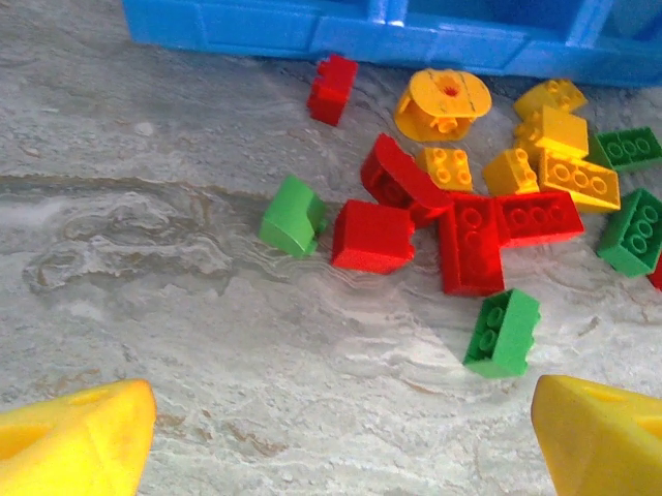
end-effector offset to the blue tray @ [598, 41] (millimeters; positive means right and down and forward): (+191, -82, +271)
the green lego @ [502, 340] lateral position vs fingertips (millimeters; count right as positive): +91
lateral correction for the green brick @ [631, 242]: right
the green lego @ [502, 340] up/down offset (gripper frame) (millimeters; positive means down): +73
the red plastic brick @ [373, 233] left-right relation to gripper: right
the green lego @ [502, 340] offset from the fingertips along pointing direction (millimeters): 115
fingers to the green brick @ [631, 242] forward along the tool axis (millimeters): 196
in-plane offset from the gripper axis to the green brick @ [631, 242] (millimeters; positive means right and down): (+208, +48)
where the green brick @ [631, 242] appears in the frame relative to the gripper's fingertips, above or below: above
